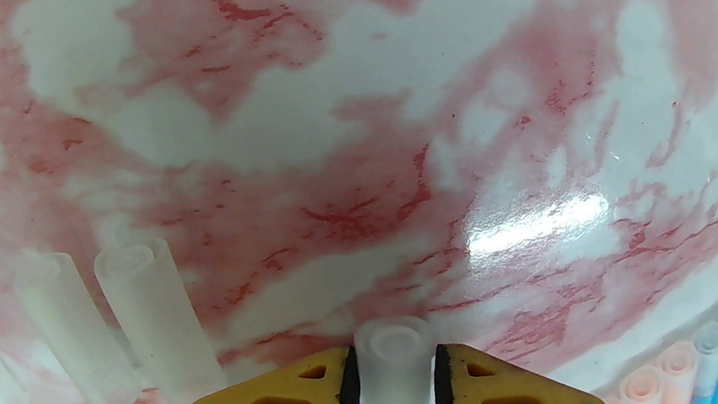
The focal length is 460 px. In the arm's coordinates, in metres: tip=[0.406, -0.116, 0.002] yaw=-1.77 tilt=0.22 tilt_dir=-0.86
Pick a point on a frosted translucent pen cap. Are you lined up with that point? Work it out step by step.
Frosted translucent pen cap: at (392, 378)
Going straight down, the gripper lands at: (370, 349)
Error right in the picture ≈ 0.004 m
Error up in the picture ≈ -0.004 m
Picture right, in the arm's axes = (cos(yaw), sin(yaw)) = (cos(-1.77), sin(-1.77)) = (-0.198, -0.980)
Picture up, in the arm's axes = (-sin(yaw), cos(yaw)) = (0.980, -0.198)
Move = error right × picture right + error up × picture up = 0.004 × (-0.198, -0.980) + (-0.004) × (0.980, -0.198) = (-0.005, -0.003) m
Goal = tip + move = (0.406, -0.116) + (-0.005, -0.003) = (0.401, -0.119) m
Distance to move = √((-0.005)² + (-0.003)²) = 0.006 m
Lined up (within 0.02 m)? 0.006 < 0.02, so yes
